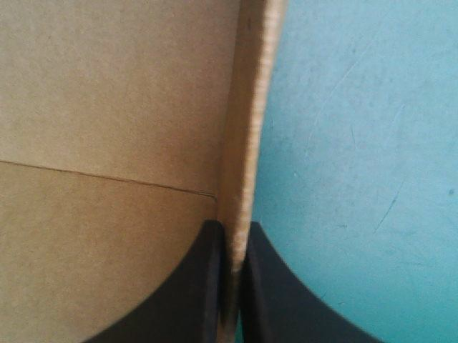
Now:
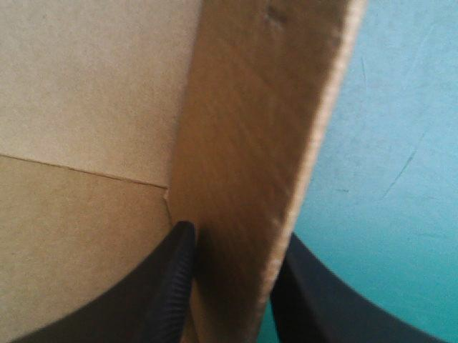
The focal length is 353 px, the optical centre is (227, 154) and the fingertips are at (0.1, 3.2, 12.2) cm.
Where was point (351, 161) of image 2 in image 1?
[348, 203]
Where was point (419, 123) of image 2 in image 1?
[399, 174]
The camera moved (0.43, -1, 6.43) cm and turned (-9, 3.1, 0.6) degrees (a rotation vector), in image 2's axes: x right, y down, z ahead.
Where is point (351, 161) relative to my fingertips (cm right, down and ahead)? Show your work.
In image 1: (348, 203)
Lens distortion: small
With the camera's turn undone = (348, 203) rotated by (9, -3.1, -0.6) degrees = (326, 146)
Disparity in x = 326 − 351 = -25 px
Pixels from centre = 326 − 227 = 99 px
Depth = (focal length × move right − pixels from centre × move ahead) ÷ disparity = (353 × 0.43 − 99 × 6.43) ÷ (-25) = (151.79 − 636.57) ÷ (-25) = -484.78 ÷ (-25) = 19.4 cm
Right of the camera = (x − centre x) × depth ÷ focal length = (351 − 227) × 19.4 ÷ 353 = 6.8 cm
Down from the camera = (y − centre y) × depth ÷ focal length = (161 − 154) × 19.4 ÷ 353 = 0.4 cm
From the fingertips = (right, down, depth) − fingertips = (6.8, 0.4, 19.4) − (0.1, 3.2, 12.2) = (6.7, -2.8, 7.2) cm
Would closing now pinch that exact spot? no
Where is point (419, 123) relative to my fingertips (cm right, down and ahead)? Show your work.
In image 1: (399, 174)
Lens distortion: small
With the camera's turn undone = (399, 174) rotated by (9, -3.1, -0.6) degrees = (376, 117)
Disparity in x = 376 − 419 = -43 px
Pixels from centre = 376 − 227 = 149 px
Depth = (focal length × move right − pixels from centre × move ahead) ÷ disparity = (353 × 0.43 − 149 × 6.43) ÷ (-43) = (151.79 − 958.07) ÷ (-43) = -806.28 ÷ (-43) = 18.8 cm
Right of the camera = (x − centre x) × depth ÷ focal length = (419 − 227) × 18.8 ÷ 353 = 10.2 cm
Down from the camera = (y − centre y) × depth ÷ focal length = (123 − 154) × 18.8 ÷ 353 = -1.7 cm
From the fingertips = (right, down, depth) − fingertips = (10.2, -1.7, 18.8) − (0.1, 3.2, 12.2) = (10.1, -4.9, 6.6) cm
Would closing now pinch that exact spot? no
